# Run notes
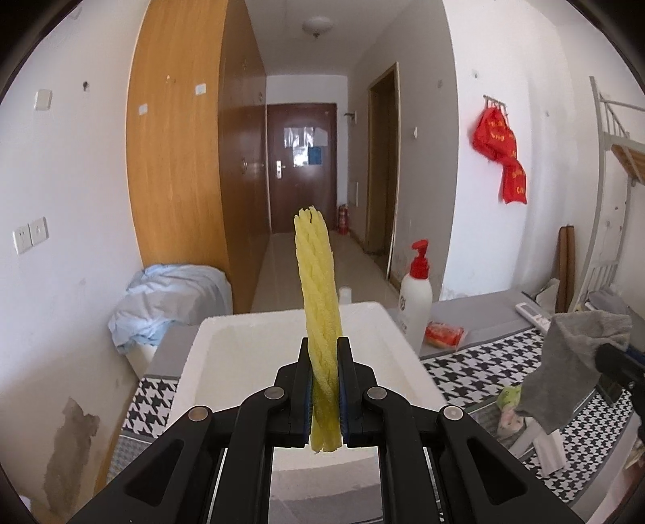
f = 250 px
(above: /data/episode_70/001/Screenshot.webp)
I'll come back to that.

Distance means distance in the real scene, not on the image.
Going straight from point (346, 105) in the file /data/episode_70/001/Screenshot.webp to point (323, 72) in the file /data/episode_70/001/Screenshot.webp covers 0.64 meters.
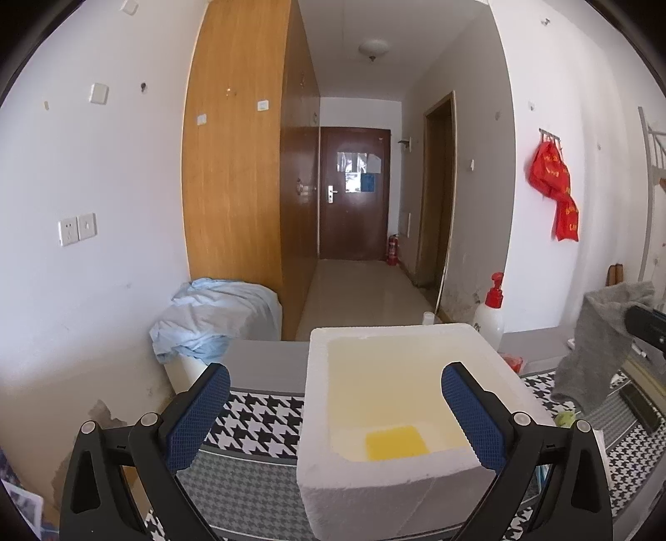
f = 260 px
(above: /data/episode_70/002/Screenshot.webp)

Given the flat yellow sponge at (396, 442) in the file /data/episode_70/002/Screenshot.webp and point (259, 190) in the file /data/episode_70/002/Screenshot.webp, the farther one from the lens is point (259, 190) in the file /data/episode_70/002/Screenshot.webp.
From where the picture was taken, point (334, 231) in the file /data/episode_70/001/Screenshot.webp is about 3.76 meters away.
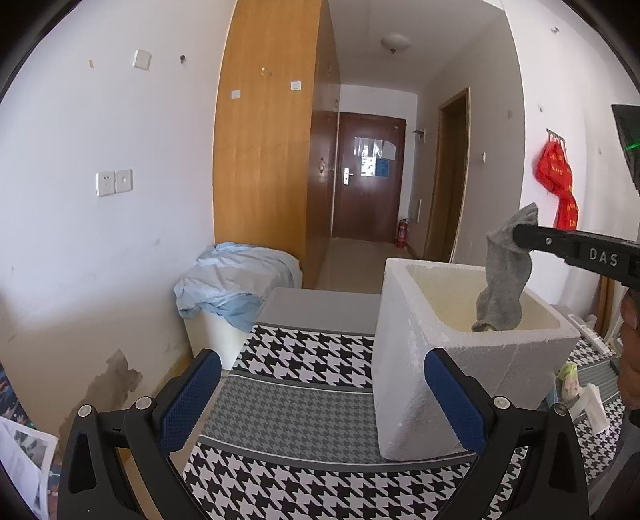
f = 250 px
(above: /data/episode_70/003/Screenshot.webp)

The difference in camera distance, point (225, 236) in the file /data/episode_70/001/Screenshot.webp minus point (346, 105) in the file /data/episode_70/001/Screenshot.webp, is -1.76 meters.
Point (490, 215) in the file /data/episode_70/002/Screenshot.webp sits 1.34 meters from the camera.
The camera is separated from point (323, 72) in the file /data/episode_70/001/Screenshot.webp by 2.66 meters.
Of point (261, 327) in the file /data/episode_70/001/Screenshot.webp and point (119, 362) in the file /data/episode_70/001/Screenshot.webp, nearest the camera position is point (261, 327) in the file /data/episode_70/001/Screenshot.webp.
